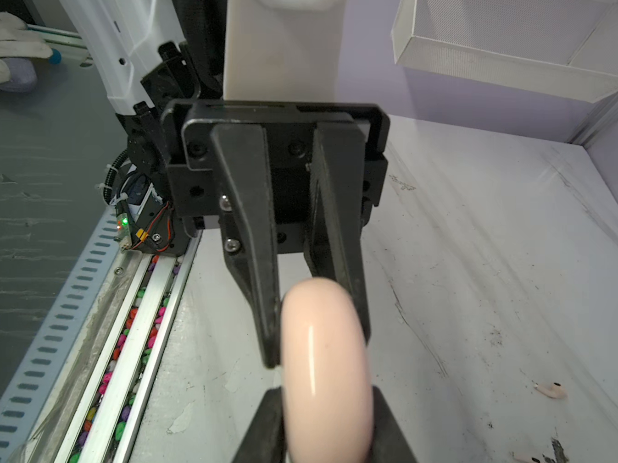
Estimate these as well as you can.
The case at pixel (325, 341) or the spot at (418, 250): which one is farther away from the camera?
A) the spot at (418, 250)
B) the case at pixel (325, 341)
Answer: A)
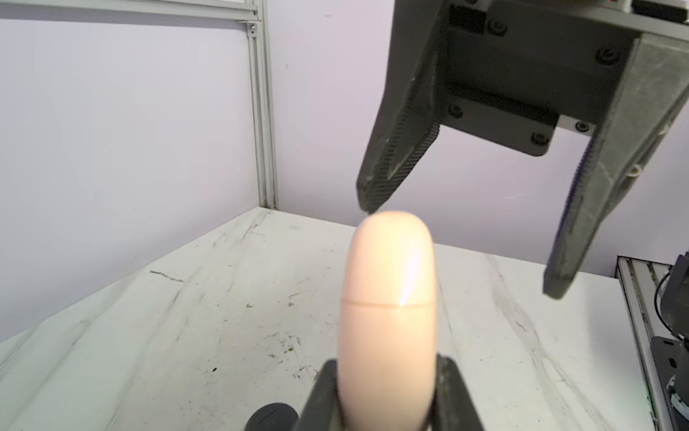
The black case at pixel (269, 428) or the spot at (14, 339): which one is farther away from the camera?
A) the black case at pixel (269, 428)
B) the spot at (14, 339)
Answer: B)
